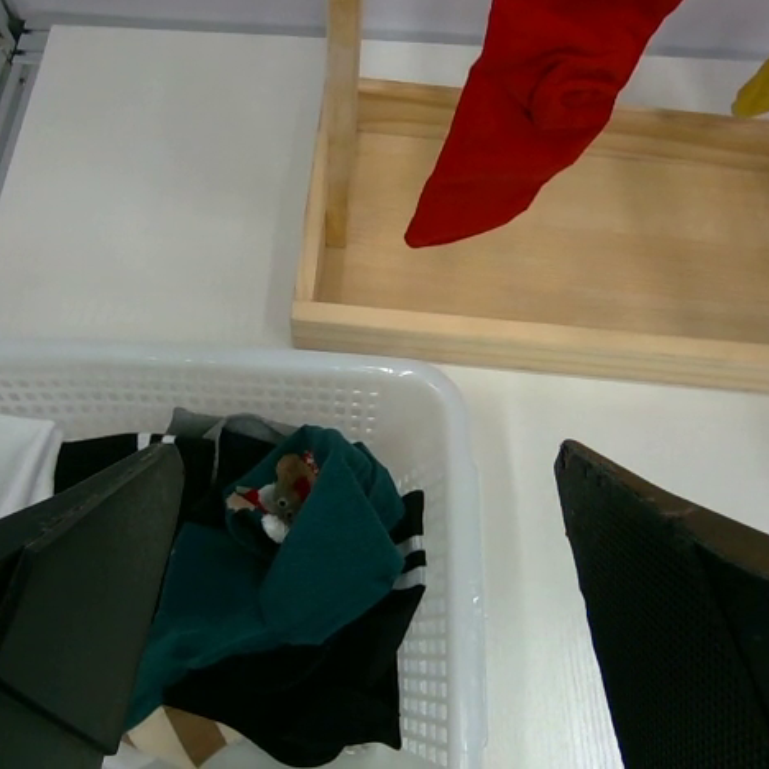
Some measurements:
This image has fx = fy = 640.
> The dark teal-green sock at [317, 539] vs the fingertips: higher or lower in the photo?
lower
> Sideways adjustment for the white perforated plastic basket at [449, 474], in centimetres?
right by 5 cm
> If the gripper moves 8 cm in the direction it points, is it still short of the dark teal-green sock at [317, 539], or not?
no
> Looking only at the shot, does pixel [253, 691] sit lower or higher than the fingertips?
lower
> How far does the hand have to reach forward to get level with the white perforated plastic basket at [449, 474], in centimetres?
about 11 cm
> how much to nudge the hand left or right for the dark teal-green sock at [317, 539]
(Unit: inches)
left by 1 in
